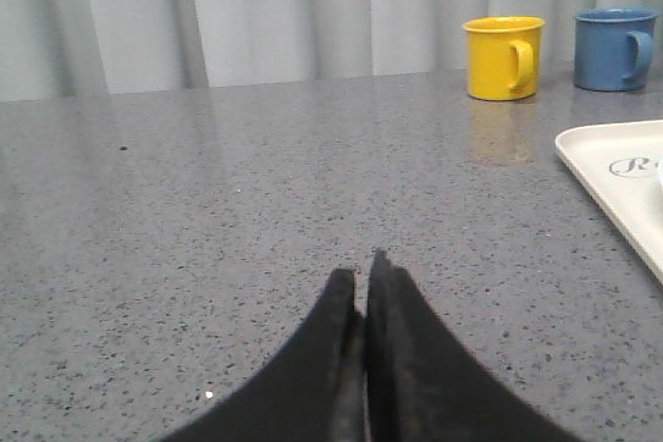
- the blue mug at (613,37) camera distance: 547 millimetres
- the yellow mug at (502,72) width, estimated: 67 millimetres
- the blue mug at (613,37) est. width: 69 millimetres
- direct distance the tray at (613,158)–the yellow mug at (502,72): 178 millimetres
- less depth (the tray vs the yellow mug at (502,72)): The tray
